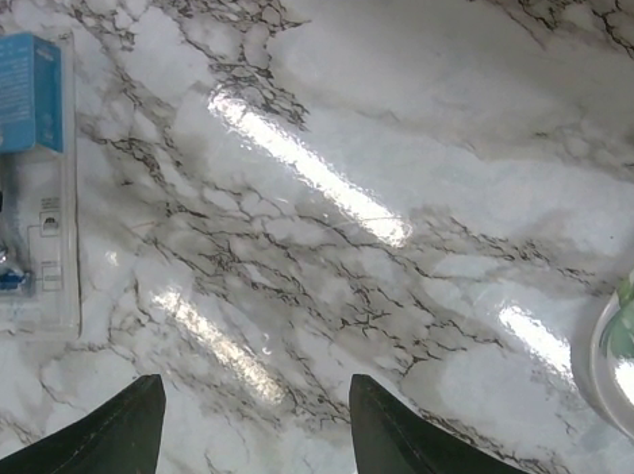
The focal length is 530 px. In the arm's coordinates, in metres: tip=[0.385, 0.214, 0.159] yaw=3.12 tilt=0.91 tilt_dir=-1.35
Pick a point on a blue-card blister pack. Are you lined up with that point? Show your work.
Blue-card blister pack: pixel (4, 91)
Where the gripper would land if it went straight down: (346, 354)
Offset right in the picture ~ -0.203 m
Offset up in the picture ~ 0.162 m
Picture right, in the arm's axes = (cos(yaw), sin(yaw)) = (cos(3.12), sin(3.12)) = (-1.000, 0.022)
Picture up, in the arm's axes = (-sin(yaw), cos(yaw)) = (-0.022, -1.000)
Move = offset right * picture right + offset up * picture up = -0.203 * (-1.000, 0.022) + 0.162 * (-0.022, -1.000) = (0.199, -0.166) m
Target = tip + move = (0.385, 0.214) + (0.199, -0.166) = (0.584, 0.048) m
Length of the move = sqrt(0.199**2 + (-0.166)**2) = 0.259 m
Lined up (within 0.02 m)? 0.259 >= 0.02, so no
